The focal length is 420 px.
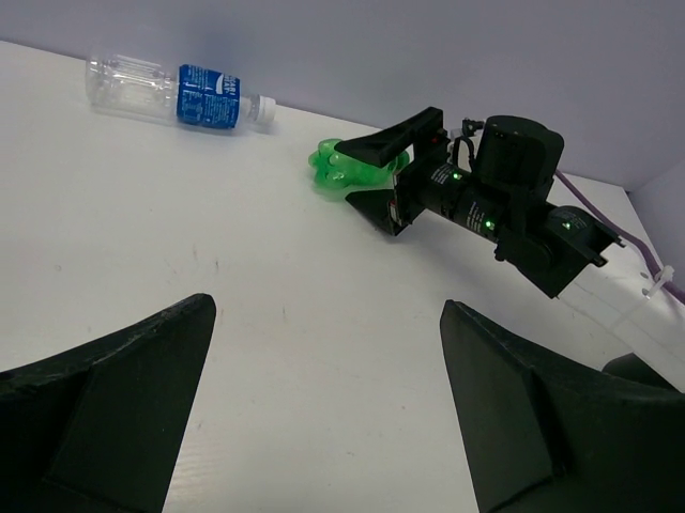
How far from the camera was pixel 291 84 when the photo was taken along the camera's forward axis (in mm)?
572

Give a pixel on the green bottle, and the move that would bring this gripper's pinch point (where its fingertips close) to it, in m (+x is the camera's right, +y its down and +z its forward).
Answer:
[334,172], offset (-0.004, -0.126, 0.374)

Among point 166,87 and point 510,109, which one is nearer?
point 166,87

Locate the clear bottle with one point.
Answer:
[177,86]

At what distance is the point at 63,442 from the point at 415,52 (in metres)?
0.581

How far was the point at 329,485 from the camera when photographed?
1.256 ft

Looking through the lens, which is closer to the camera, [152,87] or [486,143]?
[486,143]

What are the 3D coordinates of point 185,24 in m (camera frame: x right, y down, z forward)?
(-0.183, -0.276, 0.486)

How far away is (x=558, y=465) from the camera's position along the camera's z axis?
0.070m

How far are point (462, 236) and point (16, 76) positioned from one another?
1.904ft

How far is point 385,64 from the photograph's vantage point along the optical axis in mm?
558

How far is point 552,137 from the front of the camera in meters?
0.373

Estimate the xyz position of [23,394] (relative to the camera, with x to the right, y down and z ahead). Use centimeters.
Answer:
(-4.8, 2.0, 6.3)

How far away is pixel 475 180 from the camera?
0.425 metres

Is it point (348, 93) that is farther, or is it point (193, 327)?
point (348, 93)

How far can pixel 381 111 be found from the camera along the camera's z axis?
2.058 feet

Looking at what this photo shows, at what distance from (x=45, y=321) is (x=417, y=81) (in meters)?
0.524

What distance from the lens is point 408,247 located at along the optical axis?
1.835ft

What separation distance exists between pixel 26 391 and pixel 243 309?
0.373 meters
